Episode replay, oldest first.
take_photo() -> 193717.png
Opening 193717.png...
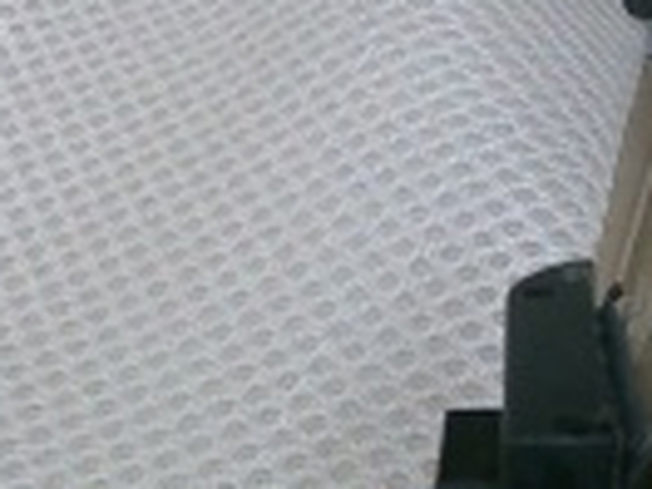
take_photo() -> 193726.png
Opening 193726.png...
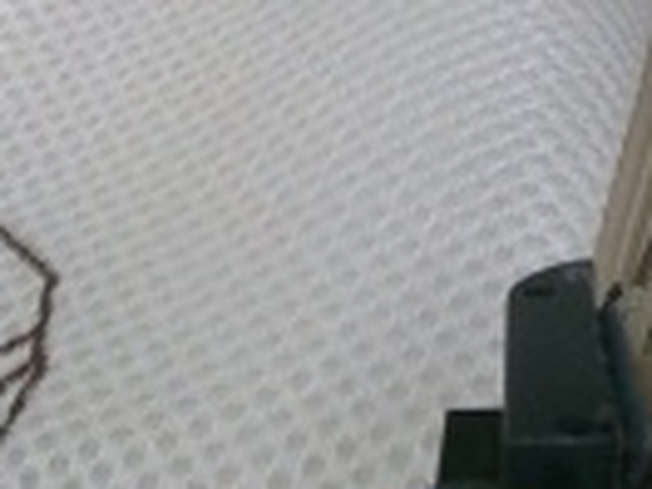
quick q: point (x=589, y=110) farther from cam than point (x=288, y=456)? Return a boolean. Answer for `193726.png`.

true

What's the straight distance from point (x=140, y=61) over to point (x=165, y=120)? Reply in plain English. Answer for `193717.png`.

A straight line from point (x=140, y=61) to point (x=165, y=120) would be 1.3 centimetres long.

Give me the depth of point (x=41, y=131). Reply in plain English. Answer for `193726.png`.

In camera coordinates, point (x=41, y=131) has a depth of 18.2 centimetres.

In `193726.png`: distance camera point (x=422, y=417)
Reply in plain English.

The camera depth at point (x=422, y=417) is 14.7 centimetres.

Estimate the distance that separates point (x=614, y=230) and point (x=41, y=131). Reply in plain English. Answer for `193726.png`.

A straight line from point (x=614, y=230) to point (x=41, y=131) would be 9.2 centimetres long.

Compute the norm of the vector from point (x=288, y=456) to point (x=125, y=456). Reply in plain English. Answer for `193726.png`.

The distance separating point (x=288, y=456) and point (x=125, y=456) is roughly 2.2 centimetres.

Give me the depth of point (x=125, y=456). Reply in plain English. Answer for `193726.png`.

Looking through the camera, point (x=125, y=456) is about 15.2 centimetres away.

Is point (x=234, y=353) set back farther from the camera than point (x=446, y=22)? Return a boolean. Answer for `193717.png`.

false

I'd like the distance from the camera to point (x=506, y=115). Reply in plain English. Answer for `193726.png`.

The distance between the lens and point (x=506, y=115) is 17.4 centimetres.

